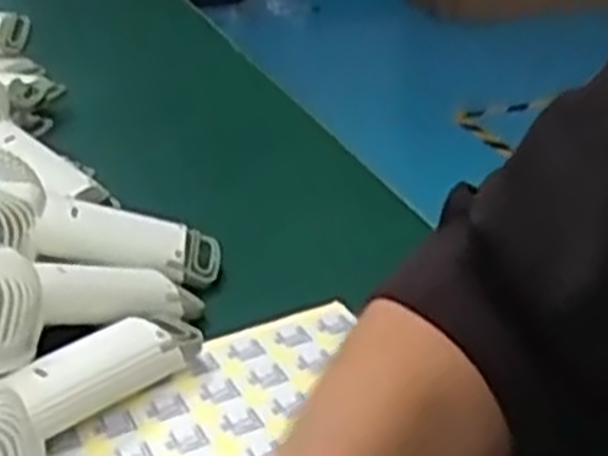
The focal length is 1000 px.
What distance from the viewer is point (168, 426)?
0.46 m

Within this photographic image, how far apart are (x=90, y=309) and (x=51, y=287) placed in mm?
22

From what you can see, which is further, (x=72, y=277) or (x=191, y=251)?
(x=191, y=251)

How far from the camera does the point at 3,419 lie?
0.41 metres

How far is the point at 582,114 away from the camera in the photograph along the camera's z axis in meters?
0.35

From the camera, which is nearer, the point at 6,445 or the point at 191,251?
the point at 6,445

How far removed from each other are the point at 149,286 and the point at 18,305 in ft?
0.32

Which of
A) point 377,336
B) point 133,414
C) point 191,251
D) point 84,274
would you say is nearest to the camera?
point 377,336

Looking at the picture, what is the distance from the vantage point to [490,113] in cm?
255.5

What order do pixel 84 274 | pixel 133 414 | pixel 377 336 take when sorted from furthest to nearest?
pixel 84 274
pixel 133 414
pixel 377 336

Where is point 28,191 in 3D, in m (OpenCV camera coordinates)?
(-0.151, -0.020, 0.541)

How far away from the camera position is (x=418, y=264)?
39.7cm

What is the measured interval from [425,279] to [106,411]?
6.59 inches

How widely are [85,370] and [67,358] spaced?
0.041 ft

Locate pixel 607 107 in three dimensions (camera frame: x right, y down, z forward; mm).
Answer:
(101, -40, 337)

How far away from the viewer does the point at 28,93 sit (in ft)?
2.44

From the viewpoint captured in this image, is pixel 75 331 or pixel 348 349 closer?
pixel 348 349

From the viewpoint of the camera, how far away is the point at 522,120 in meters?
2.59

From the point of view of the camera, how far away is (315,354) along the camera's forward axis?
19.73 inches

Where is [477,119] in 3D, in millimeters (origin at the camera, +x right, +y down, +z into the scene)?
(438, -276, 2549)

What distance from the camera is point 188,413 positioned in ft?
1.52

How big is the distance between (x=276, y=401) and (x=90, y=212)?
0.17 meters

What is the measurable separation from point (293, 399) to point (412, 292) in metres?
0.12
